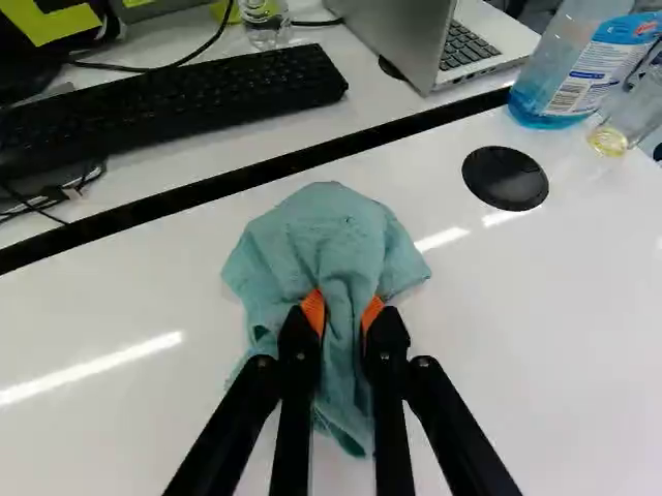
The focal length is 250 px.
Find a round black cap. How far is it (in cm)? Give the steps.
Location: (506, 178)
Endpoints: (465, 158), (545, 198)
Size in the image = √((545 - 465)² + (198 - 158)²) = 89 px
True size ≈ 9.2 cm
Distance = focal length × true size / size in the image = 250 × 9.2 / 89 = 25.8 cm
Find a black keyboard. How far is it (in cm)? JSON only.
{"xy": [176, 102], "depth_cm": 26.9}
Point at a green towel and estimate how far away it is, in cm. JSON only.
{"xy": [331, 234], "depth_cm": 15.0}
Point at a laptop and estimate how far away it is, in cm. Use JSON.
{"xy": [423, 40], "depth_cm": 26.5}
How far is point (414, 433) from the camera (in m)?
0.17
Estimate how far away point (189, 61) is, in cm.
35.1
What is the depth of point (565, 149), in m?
0.28
